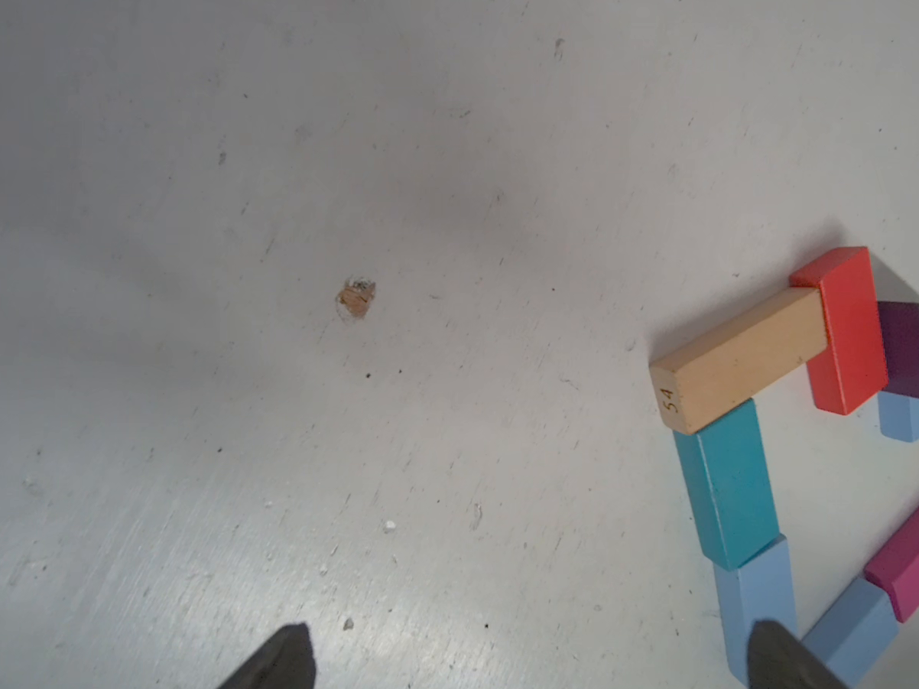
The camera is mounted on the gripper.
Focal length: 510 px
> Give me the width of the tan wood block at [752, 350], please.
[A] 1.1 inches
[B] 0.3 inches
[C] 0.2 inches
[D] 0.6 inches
[A]
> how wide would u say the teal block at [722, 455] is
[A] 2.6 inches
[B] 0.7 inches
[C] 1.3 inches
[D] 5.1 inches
[C]
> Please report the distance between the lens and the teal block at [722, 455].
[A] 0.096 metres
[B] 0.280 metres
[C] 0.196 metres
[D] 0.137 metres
[C]
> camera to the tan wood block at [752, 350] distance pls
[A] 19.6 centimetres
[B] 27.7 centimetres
[A]
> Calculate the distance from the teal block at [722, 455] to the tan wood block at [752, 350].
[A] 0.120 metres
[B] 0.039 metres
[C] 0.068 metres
[B]
